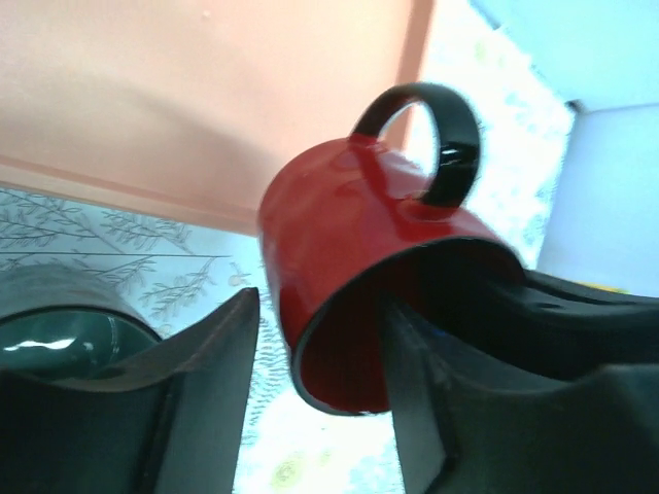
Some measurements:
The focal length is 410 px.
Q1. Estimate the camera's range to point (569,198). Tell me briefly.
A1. Point (569,198) sits about 602 mm away.

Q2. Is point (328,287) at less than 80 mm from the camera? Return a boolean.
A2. false

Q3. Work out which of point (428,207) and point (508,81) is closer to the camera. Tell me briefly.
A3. I'd say point (428,207).

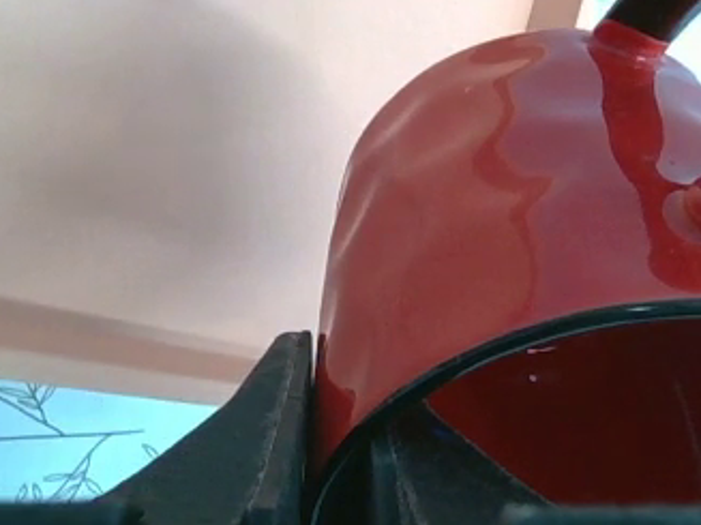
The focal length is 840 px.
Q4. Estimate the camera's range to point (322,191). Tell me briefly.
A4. Point (322,191) sits about 270 mm away.

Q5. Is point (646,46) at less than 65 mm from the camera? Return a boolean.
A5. false

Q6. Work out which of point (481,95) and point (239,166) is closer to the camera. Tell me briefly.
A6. I'd say point (481,95).

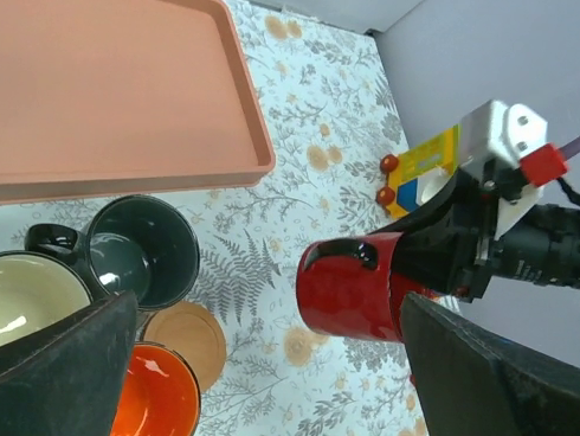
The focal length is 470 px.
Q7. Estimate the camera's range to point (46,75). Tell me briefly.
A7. Point (46,75) sits about 422 mm away.

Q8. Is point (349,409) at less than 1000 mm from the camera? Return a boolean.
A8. true

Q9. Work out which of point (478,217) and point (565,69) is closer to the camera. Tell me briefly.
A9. I'd say point (478,217).

